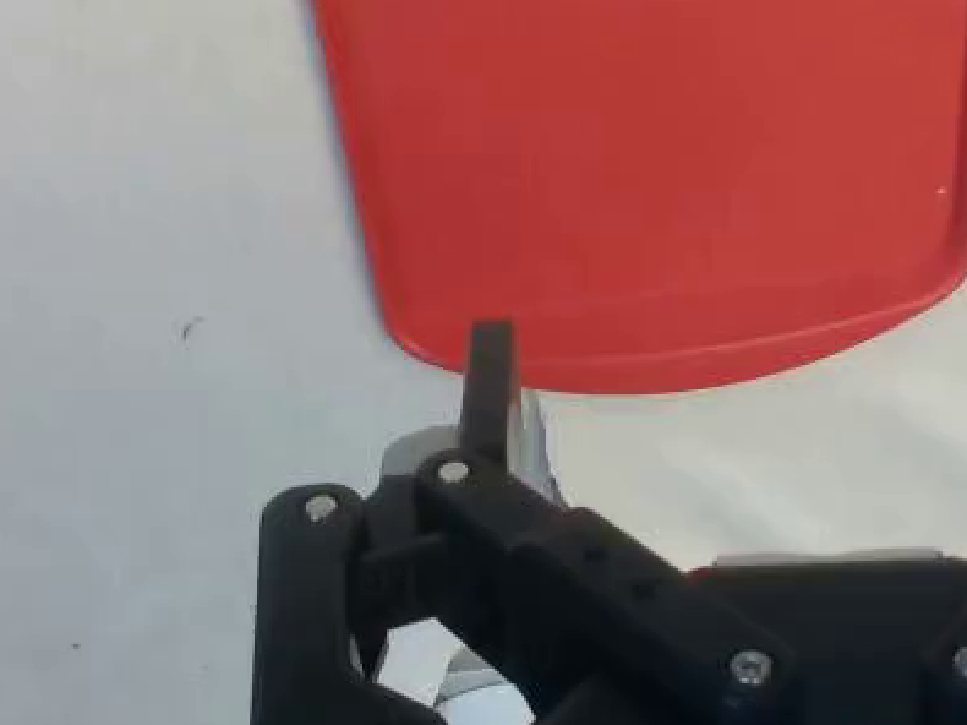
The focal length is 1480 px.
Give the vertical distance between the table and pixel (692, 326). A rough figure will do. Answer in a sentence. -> It's 0 inches up.
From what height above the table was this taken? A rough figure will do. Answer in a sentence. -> The camera is at 22 inches.
